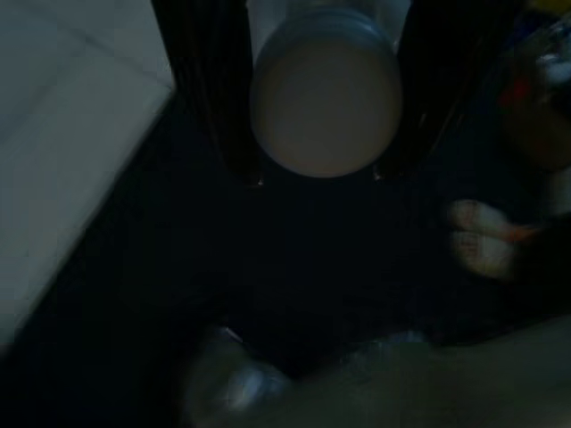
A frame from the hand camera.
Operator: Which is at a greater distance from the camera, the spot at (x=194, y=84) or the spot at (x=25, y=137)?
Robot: the spot at (x=25, y=137)
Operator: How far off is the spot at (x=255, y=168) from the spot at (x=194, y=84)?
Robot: around 0.032 m
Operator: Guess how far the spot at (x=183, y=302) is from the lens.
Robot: around 0.501 m
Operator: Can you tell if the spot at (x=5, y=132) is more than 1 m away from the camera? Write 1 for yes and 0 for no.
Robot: 0
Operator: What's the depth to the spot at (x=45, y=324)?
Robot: around 0.427 m
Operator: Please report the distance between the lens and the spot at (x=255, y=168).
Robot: around 0.096 m
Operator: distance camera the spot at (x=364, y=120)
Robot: around 0.077 m
